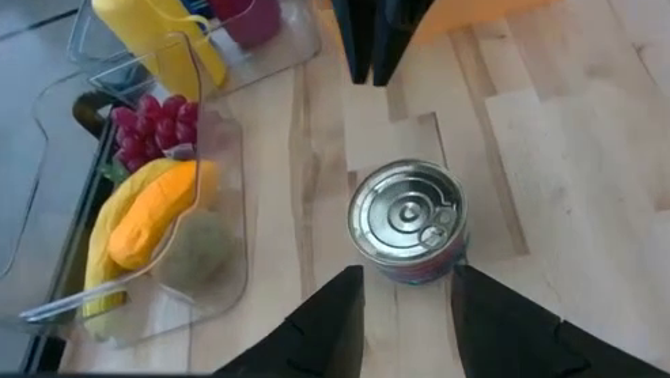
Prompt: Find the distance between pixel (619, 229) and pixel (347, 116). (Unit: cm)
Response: about 25.7 cm

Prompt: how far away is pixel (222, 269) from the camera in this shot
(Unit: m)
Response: about 0.387 m

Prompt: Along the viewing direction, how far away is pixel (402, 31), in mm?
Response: about 255 mm

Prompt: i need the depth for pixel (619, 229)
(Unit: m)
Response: about 0.285 m

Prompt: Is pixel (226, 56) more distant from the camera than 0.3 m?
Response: yes

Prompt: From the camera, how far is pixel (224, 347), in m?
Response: about 0.347 m

